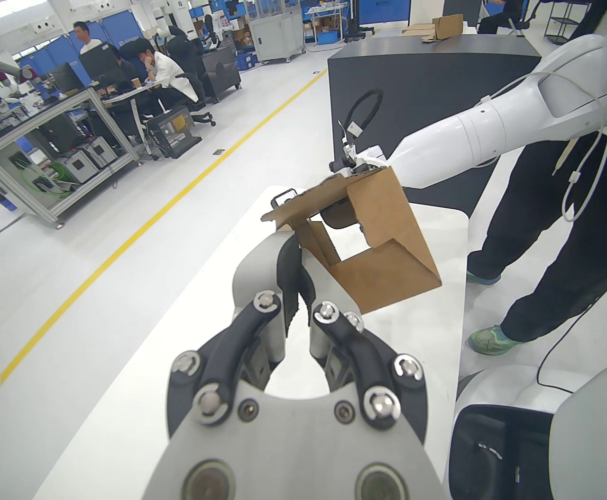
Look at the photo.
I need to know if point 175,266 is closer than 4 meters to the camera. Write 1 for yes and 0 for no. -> 1
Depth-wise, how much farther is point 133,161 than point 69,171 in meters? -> 0.68 meters
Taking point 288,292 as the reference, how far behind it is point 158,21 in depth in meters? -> 2.94 meters
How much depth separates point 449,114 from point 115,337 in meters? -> 0.43 meters
